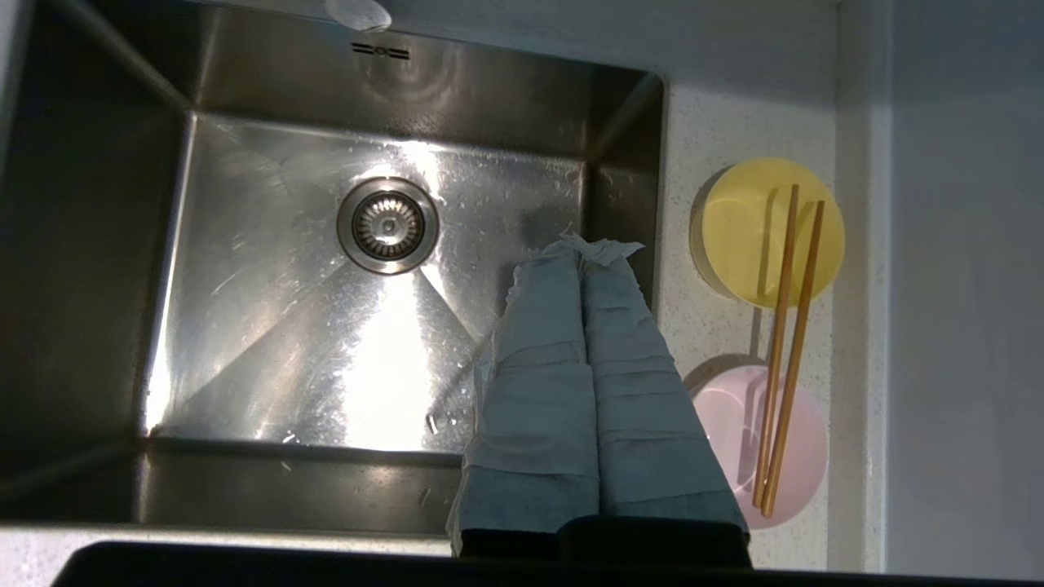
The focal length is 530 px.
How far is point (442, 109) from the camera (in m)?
0.559
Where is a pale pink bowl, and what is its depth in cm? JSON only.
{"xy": [730, 398], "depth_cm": 42.3}
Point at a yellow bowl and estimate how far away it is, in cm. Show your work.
Pixel: (737, 229)
Endpoints: (697, 208), (843, 255)
Apparent size = sqrt((843 - 697)**2 + (255 - 208)**2) = 153 px
Real size ~ 11.8 cm
Distance = focal length * real size / apparent size = 530 * 11.8 / 153 = 40.9 cm
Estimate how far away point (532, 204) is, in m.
0.655
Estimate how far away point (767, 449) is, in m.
0.410
